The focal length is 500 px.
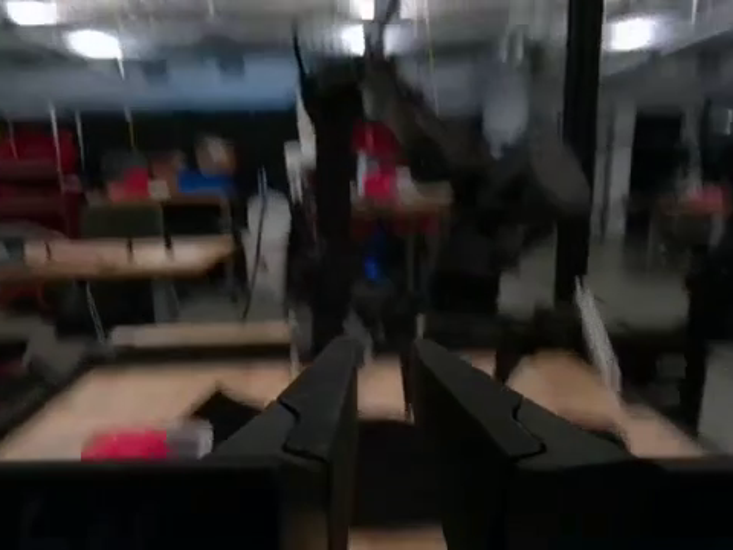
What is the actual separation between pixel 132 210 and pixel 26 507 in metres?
3.184

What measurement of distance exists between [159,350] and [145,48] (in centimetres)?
485.4

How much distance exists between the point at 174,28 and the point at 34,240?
11.077ft

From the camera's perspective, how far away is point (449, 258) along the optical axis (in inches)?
15.45

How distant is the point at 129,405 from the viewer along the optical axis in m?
0.616

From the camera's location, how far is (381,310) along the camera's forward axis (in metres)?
0.426

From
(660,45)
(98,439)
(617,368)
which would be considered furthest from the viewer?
(660,45)

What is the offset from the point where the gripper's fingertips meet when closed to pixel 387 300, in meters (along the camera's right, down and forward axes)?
(0.013, 0.002, 0.321)

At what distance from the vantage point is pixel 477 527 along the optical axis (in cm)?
7.1

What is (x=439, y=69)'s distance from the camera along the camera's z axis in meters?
4.823

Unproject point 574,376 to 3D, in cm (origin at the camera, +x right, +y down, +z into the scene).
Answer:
(29.0, 14.2, 70.2)

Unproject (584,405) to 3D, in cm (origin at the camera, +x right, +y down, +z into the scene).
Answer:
(26.5, 16.0, 61.4)

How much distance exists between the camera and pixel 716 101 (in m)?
4.590

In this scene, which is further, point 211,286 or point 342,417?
point 211,286

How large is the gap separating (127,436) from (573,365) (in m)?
0.617

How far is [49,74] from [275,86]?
2155 mm

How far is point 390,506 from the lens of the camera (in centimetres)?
40.9

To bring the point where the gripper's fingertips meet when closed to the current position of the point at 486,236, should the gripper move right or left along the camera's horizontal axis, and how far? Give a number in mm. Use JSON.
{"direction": "right", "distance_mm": 96}

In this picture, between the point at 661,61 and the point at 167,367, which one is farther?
the point at 661,61

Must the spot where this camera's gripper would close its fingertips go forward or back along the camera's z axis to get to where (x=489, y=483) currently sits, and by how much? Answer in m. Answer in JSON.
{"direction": "back", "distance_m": 0.044}

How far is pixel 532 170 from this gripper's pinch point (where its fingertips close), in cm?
31.9

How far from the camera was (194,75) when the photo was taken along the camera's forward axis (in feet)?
15.483

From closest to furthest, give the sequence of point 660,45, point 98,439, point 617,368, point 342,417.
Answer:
point 342,417 → point 98,439 → point 617,368 → point 660,45

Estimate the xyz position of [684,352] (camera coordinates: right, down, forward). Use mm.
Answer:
(482, 117, 769)

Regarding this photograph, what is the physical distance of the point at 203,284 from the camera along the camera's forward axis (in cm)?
496.4

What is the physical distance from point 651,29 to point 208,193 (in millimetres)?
4363

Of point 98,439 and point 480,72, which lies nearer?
point 98,439
